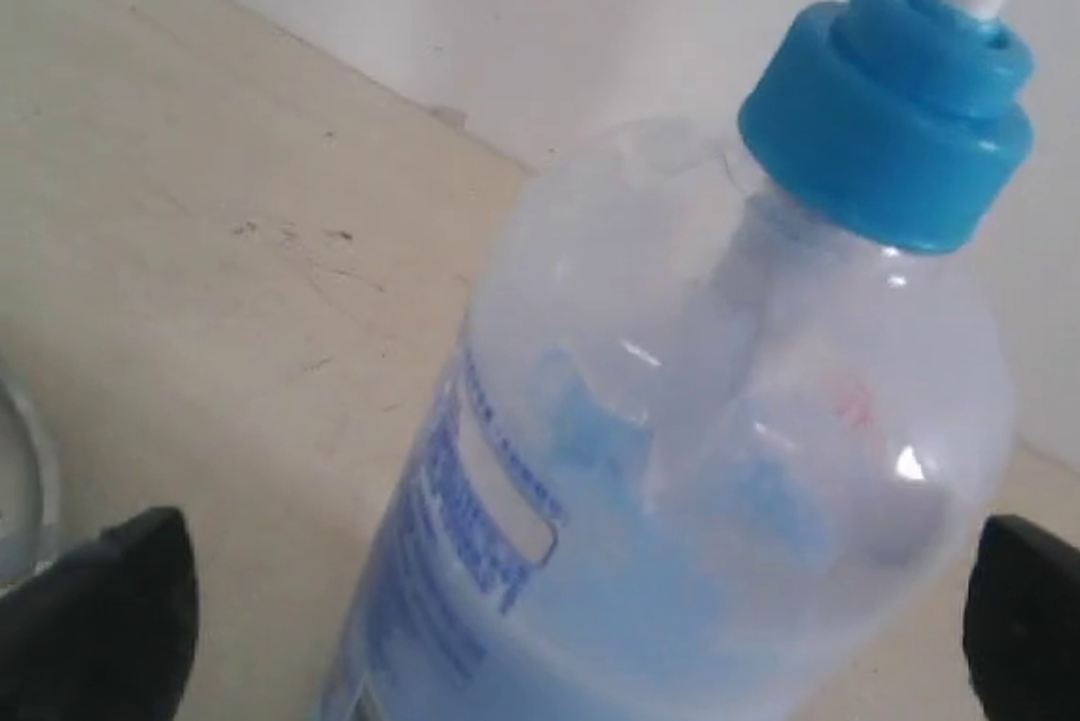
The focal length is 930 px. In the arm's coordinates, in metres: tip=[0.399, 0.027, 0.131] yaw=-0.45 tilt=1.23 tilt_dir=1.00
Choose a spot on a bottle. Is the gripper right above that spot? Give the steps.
Bottle: at (700, 481)
Where the gripper would land: (597, 574)
Offset right in the picture ~ 0.008 m
Offset up in the picture ~ 0.005 m
Picture right, in the arm's axes = (cos(yaw), sin(yaw)) = (cos(-0.45), sin(-0.45)) = (0.900, -0.435)
Picture up, in the arm's axes = (-sin(yaw), cos(yaw)) = (0.435, 0.900)
Move = offset right * picture right + offset up * picture up = 0.008 * (0.900, -0.435) + 0.005 * (0.435, 0.900) = (0.009, 0.001) m
Goal = tip + move = (0.399, 0.027) + (0.009, 0.001) = (0.408, 0.028) m
Length of the move = sqrt(0.009**2 + 0.001**2) = 0.009 m
Lined up (within 0.02 m)? 0.009 < 0.02, so yes
